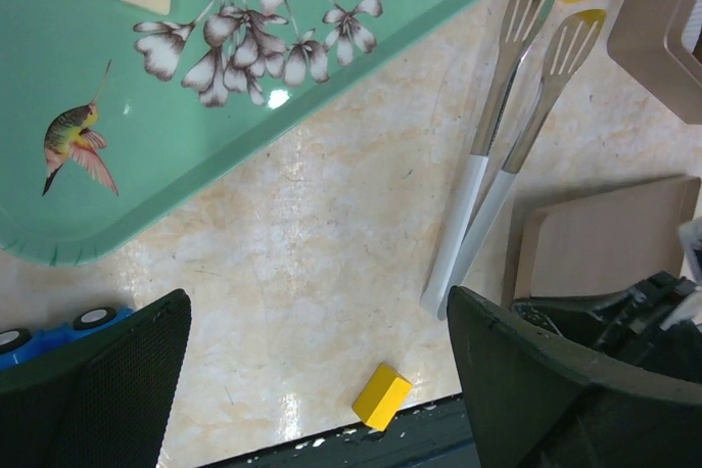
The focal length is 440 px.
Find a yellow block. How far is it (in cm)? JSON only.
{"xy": [376, 407], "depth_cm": 38.2}
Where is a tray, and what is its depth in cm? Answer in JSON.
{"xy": [6, 110], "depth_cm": 23.3}
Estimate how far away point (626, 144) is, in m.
0.472
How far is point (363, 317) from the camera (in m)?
0.379
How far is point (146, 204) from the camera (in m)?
0.274
